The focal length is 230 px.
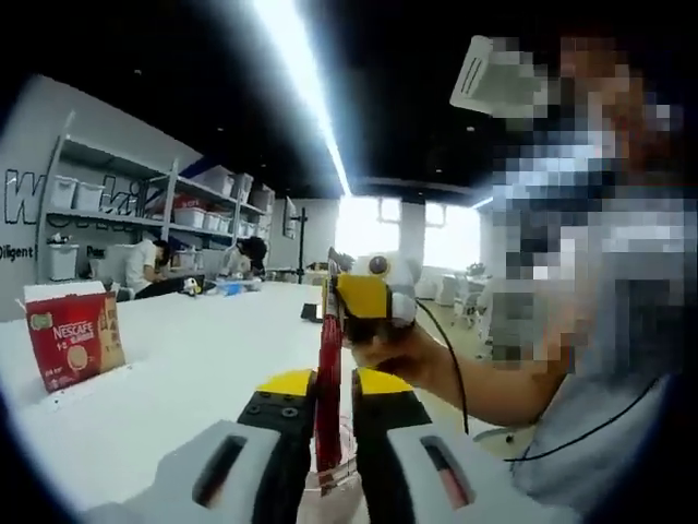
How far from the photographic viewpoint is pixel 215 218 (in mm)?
2854

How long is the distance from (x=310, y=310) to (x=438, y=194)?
493.7 centimetres

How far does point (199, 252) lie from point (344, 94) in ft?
8.590

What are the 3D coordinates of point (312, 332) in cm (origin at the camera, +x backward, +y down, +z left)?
(-76.7, 23.3, 9.9)

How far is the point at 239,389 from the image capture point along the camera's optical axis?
14.43 inches

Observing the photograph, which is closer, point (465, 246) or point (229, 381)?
point (229, 381)

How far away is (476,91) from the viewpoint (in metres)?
1.272

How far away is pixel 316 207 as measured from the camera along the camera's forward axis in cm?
527.4

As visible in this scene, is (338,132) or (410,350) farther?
(338,132)

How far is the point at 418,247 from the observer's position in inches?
195.56

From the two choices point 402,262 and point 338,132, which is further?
point 338,132

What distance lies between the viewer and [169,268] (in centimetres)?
222.9

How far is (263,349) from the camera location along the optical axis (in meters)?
0.573

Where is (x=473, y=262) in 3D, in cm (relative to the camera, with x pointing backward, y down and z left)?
(-468.7, -4.7, -306.3)

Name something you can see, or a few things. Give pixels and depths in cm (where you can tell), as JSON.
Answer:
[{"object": "long ceiling light", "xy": [300, 76], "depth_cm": 147.4}, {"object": "coffee pouch", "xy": [328, 371]}, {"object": "white table", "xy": [207, 359], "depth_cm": 45.5}]

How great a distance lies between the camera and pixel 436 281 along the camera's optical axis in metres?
4.871

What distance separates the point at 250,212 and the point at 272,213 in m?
1.158

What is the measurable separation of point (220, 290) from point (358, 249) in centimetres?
407.6
